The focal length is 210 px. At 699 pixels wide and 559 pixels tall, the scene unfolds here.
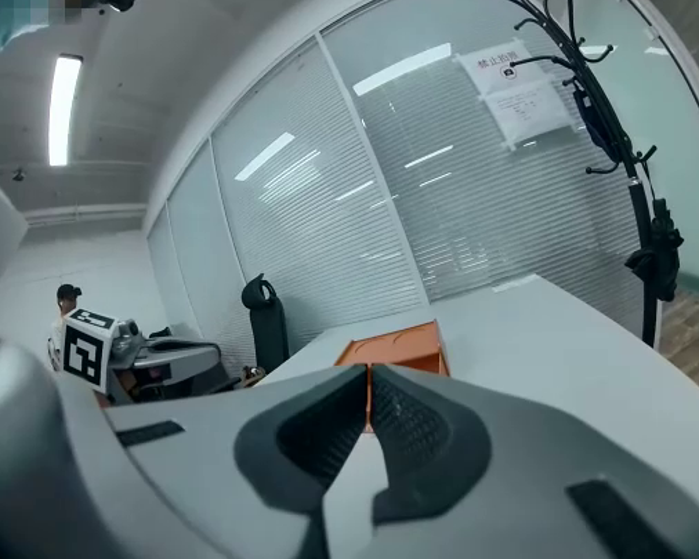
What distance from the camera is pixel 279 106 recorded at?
3.177 feet

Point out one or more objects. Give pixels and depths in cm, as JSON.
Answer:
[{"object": "box", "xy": [395, 351], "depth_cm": 45.6}]

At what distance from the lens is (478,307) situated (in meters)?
0.633

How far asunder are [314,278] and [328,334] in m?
0.300

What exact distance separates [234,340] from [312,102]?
176.6cm

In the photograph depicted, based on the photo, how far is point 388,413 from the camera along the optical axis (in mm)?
85

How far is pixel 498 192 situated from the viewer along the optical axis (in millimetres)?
646

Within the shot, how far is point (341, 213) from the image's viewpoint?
0.944 m

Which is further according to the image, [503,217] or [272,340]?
[272,340]

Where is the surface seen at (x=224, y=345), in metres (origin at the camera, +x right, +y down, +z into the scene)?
(-1.112, 0.601, 1.707)

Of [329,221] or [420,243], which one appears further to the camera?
[329,221]

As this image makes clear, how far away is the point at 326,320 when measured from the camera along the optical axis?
1127mm

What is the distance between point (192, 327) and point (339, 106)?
2.426m

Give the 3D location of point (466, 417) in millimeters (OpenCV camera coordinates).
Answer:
(34, 43, 52)

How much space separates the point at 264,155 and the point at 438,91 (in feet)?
3.261

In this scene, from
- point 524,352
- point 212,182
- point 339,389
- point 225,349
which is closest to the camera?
point 339,389

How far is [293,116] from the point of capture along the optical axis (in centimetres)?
94.2

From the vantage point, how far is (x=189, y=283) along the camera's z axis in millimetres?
1789
